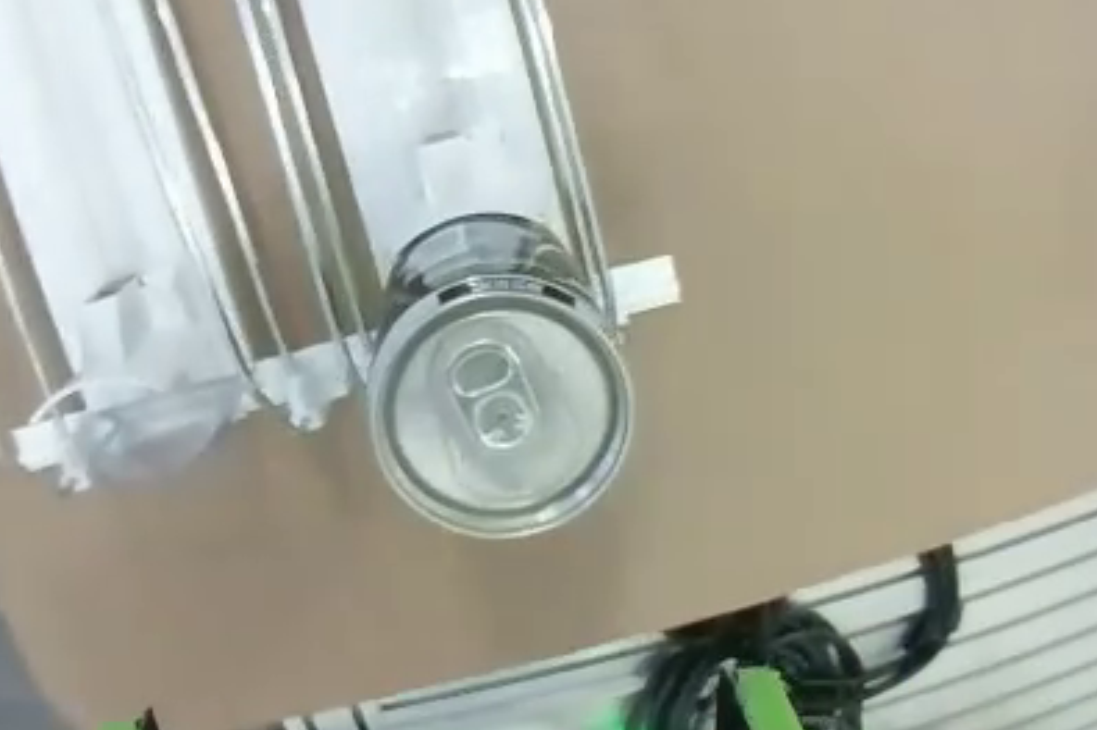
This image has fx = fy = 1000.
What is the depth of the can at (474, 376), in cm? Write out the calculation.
Real size ≈ 5.2 cm
Opposite edges: (370, 376), (626, 376)
Apparent size = 626 - 370 = 256 px
Distance = focal length × real size / apparent size = 1000 × 5.2 / 256 = 20.3 cm
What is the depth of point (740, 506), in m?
0.371
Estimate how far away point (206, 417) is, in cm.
31.6
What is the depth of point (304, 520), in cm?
37.6
